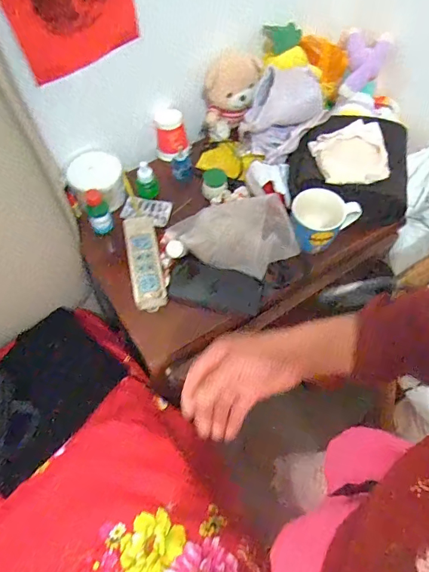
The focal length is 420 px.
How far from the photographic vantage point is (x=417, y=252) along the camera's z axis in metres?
0.961

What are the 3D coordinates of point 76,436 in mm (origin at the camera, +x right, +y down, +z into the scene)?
(-258, 280, 786)

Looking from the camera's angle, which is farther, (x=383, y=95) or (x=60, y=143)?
(x=383, y=95)

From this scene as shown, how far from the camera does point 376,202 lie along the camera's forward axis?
2.559ft

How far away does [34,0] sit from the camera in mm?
584

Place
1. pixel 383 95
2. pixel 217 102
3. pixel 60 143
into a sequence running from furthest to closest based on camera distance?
pixel 383 95 > pixel 217 102 > pixel 60 143

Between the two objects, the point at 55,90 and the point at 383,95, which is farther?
the point at 383,95

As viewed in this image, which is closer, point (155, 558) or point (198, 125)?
point (155, 558)

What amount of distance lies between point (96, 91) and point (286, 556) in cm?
77.0

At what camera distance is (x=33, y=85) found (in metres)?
0.671

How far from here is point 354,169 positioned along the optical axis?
2.526ft

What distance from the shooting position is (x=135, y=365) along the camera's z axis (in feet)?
2.860

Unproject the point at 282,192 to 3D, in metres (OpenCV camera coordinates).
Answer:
(0.131, -0.180, 0.809)

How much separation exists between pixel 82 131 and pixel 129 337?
0.410 metres

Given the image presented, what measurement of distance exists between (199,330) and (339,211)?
356 millimetres

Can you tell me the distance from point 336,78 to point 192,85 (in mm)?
373

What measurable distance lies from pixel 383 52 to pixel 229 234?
0.537m

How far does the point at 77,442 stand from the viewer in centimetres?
77.9

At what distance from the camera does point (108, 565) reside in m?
0.648

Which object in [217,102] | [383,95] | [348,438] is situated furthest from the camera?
[383,95]

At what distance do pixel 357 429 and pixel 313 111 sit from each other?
0.631 meters

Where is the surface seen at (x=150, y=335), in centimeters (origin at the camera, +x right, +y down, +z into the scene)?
(-13.3, 10.2, 87.5)

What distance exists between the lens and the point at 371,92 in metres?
0.941
